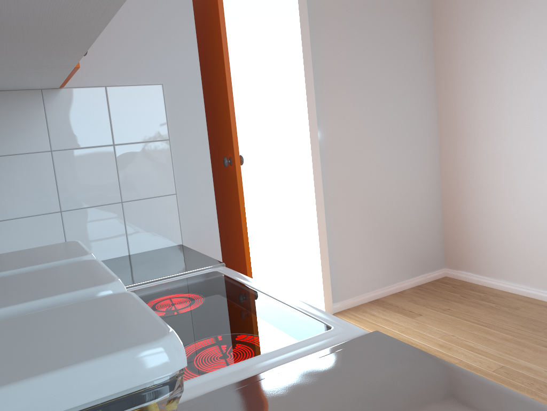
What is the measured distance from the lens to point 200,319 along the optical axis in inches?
36.7

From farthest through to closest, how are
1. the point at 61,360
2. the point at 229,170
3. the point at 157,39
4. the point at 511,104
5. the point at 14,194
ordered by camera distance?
1. the point at 511,104
2. the point at 229,170
3. the point at 157,39
4. the point at 14,194
5. the point at 61,360

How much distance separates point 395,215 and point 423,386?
2881mm

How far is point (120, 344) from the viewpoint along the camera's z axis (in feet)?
0.65

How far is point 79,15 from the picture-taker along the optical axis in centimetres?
71

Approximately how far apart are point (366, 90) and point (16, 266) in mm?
3066

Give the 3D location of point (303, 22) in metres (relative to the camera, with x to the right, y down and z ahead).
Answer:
(0.27, -1.08, 2.88)

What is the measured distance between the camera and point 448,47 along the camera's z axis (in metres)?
3.35

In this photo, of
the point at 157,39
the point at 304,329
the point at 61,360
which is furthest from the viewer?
the point at 157,39

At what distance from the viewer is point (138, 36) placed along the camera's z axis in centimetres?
154

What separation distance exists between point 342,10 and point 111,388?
3.20 meters

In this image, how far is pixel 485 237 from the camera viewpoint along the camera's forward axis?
332 centimetres

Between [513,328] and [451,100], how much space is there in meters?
1.61

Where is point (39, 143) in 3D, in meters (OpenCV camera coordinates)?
(-0.66, -0.17, 1.42)

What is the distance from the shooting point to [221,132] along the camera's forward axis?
1809 mm

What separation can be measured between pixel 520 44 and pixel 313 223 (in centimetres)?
927

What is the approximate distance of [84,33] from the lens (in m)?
0.83

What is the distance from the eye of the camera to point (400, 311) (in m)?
3.07

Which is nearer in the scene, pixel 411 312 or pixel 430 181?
pixel 411 312

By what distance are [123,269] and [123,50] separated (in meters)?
0.70

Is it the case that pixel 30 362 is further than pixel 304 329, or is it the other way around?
pixel 304 329

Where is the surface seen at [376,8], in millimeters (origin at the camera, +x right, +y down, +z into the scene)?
(785, -1286, 3179)

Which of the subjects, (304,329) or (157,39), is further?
(157,39)
